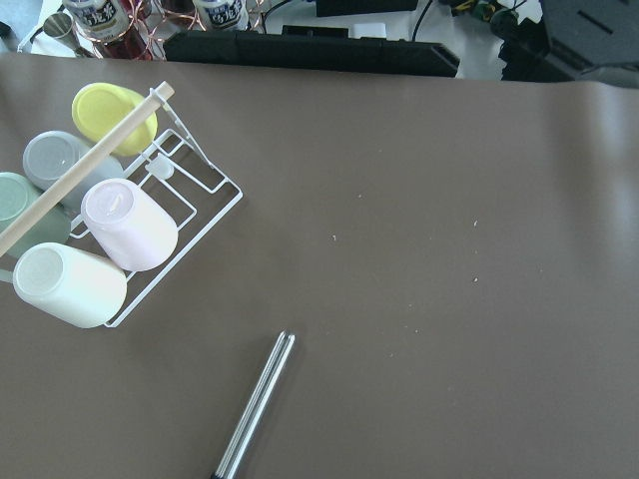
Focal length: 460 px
**Question:** how far away is the spot at (x=98, y=363) from the camera in this shot
(in centimetres) Number only.
**Answer:** 54.3

**Question:** Tell me how far it is between the spot at (x=66, y=151) and the spot at (x=119, y=313). (in centimetres) Number only.
**Answer:** 20.9

**Question:** The spot at (x=119, y=313) closer than the spot at (x=29, y=222)? Write 1 for yes and 0 for no.
**Answer:** 0

**Question:** What's the range from the camera to the spot at (x=381, y=234) in centimetres? Number only.
**Answer:** 57.4

**Question:** For this photo, is the spot at (x=66, y=151) or the spot at (x=617, y=360) closer to the camera?
**Answer:** spot at (x=66, y=151)

**Question:** Find the real distance, not the image one, between the spot at (x=29, y=222) and the spot at (x=617, y=360). (in centimetres) Number only.
**Answer:** 63.5

